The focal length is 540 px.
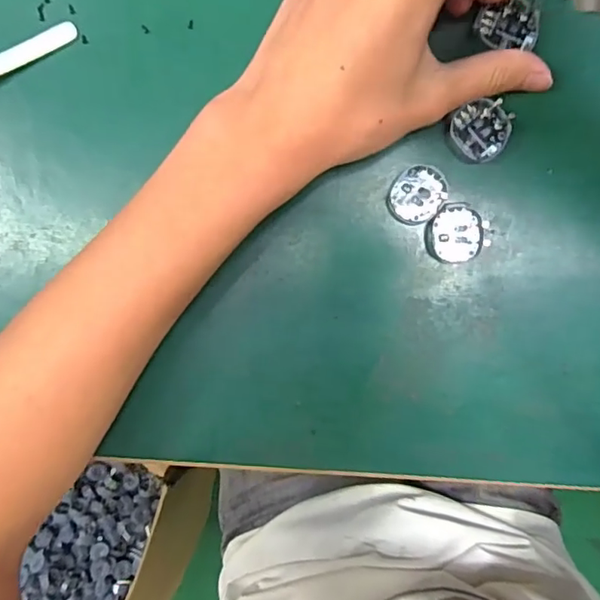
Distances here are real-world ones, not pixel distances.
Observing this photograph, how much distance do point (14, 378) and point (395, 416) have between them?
0.586 ft

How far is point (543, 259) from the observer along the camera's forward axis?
262 millimetres

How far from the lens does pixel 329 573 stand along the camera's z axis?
42.5cm

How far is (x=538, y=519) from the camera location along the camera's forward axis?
1.455 feet

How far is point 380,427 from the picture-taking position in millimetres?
276

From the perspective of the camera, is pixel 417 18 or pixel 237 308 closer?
pixel 417 18

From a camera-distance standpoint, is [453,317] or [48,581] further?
[48,581]

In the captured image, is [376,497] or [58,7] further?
[376,497]

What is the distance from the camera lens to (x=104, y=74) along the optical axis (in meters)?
0.270

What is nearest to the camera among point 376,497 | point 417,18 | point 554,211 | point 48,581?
point 417,18

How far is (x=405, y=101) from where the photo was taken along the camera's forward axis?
22.1 centimetres

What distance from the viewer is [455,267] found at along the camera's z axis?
26.4cm

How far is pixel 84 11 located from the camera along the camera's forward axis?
0.267 meters

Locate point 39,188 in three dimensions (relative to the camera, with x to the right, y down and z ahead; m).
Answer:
(-0.135, -0.058, 0.279)

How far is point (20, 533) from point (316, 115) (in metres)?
0.228

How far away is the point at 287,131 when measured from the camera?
21.4cm

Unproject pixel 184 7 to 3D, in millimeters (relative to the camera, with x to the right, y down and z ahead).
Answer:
(-57, -144, 264)

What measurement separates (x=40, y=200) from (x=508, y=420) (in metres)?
0.266

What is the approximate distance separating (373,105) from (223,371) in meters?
0.149

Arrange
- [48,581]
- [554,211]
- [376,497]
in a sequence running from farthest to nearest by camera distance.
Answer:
[48,581], [376,497], [554,211]

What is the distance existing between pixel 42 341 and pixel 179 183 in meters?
0.089

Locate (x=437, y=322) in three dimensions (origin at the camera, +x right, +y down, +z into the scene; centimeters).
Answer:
(6.9, 1.1, 26.7)

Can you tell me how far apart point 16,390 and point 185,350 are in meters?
0.081
